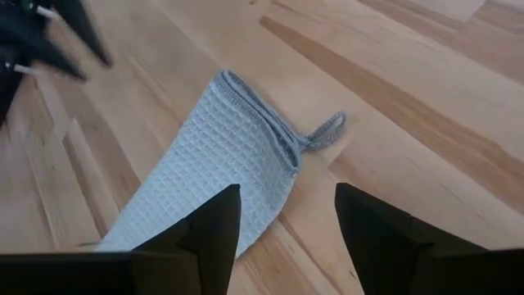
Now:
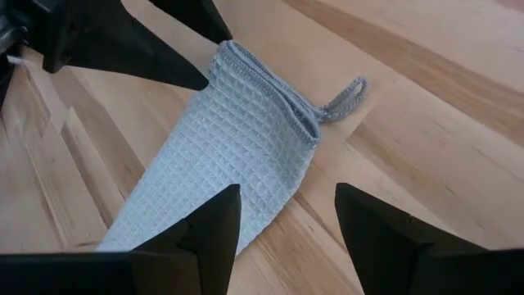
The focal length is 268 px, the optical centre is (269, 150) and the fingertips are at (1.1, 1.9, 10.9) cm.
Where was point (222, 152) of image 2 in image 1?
[213, 171]
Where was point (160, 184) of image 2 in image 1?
[154, 198]
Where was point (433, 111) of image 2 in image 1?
[405, 146]
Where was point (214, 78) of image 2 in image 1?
[209, 103]
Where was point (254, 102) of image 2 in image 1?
[243, 129]
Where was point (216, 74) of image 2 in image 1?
[210, 100]
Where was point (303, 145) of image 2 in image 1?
[285, 172]
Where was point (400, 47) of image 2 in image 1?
[378, 86]
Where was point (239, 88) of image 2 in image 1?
[230, 115]
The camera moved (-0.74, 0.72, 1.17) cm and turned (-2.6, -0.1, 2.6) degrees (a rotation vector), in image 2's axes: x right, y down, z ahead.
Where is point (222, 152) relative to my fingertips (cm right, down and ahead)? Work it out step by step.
In image 1: (213, 171)
Lens distortion: small
With the camera's turn undone = (213, 171) rotated by (2.6, 0.1, -2.6) degrees = (214, 161)
Disparity in y = 161 - 152 = 9 px, too small to triangulate
Depth ≈ 17.5 cm
Right of the camera = (x - centre x) × depth / focal length = (222 - 269) × 17.5 / 268 = -3.1 cm
Down from the camera = (y - centre y) × depth / focal length = (152 - 150) × 17.5 / 268 = 0.1 cm
Offset = (right, down, depth) - fingertips = (-3.1, 0.1, 17.5) - (1.1, 1.9, 10.9) = (-4.2, -1.8, 6.6) cm
Between the fingers? no
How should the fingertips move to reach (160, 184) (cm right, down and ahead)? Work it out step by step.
In image 1: (154, 198)
Lens distortion: small
With the camera's turn undone = (154, 198) rotated by (2.6, 0.1, -2.6) degrees = (157, 191)
Disparity in y = 191 - 184 = 7 px, too small to triangulate
Depth ≈ 20.6 cm
Right of the camera = (x - centre x) × depth / focal length = (160 - 269) × 20.6 / 268 = -8.4 cm
Down from the camera = (y - centre y) × depth / focal length = (184 - 150) × 20.6 / 268 = 2.6 cm
Offset = (right, down, depth) - fingertips = (-8.4, 2.6, 20.6) - (1.1, 1.9, 10.9) = (-9.5, 0.7, 9.7) cm
Between the fingers? no
